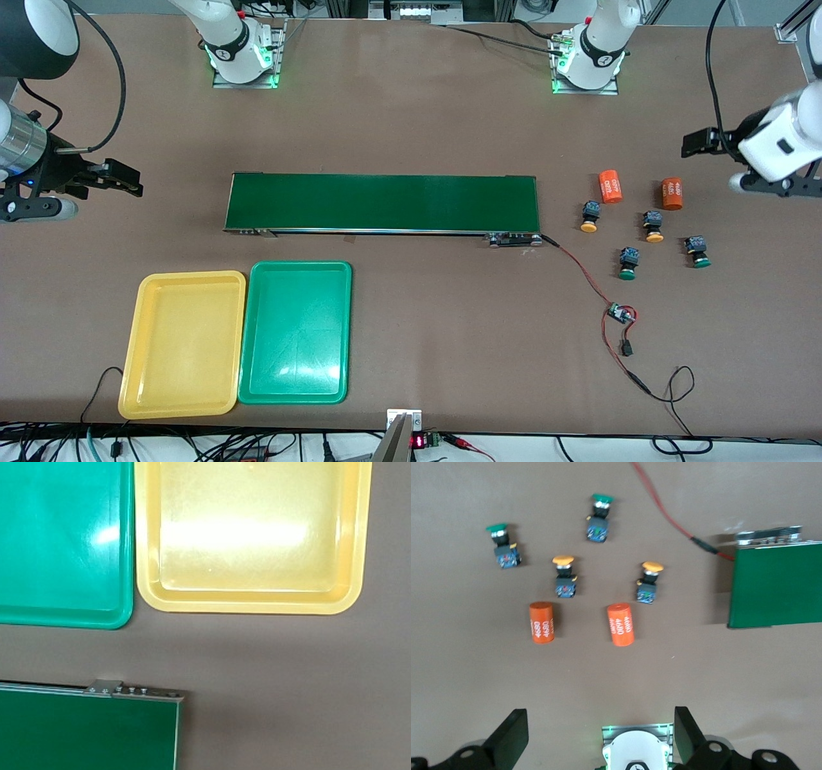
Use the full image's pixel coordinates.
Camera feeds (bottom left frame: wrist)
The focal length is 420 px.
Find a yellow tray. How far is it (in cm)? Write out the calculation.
Pixel: (253, 501)
Edge pixels: (136, 509), (368, 509)
Size in pixels = 368 − 136 = 232 px
True size ≈ 26.4 cm
Depth = focal length × true size / size in pixels = 420 × 26.4 / 232 = 47.8 cm
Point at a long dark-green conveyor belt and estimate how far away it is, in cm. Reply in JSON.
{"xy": [15, 744], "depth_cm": 49.1}
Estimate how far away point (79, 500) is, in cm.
50.1
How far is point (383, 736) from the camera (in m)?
0.554
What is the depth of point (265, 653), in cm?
53.4
